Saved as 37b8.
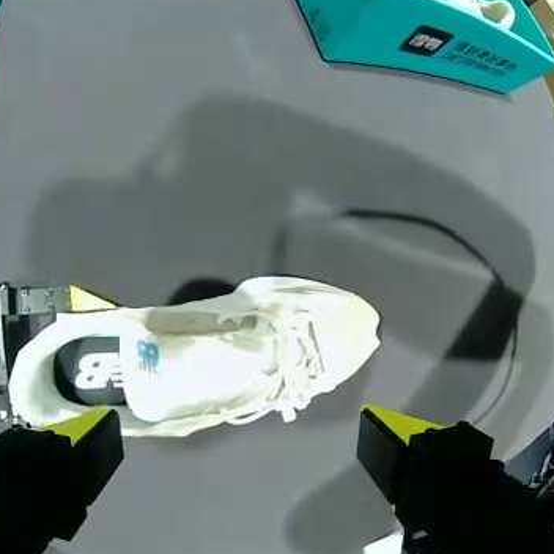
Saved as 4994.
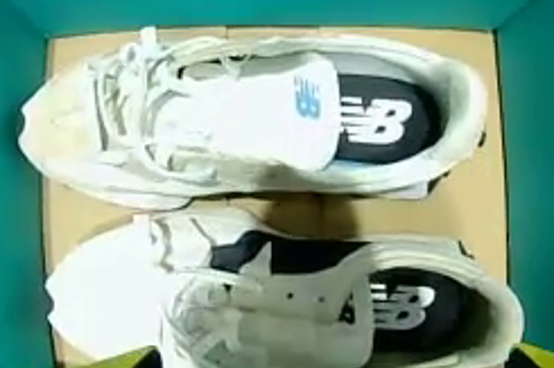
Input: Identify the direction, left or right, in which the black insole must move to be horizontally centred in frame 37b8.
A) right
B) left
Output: A)
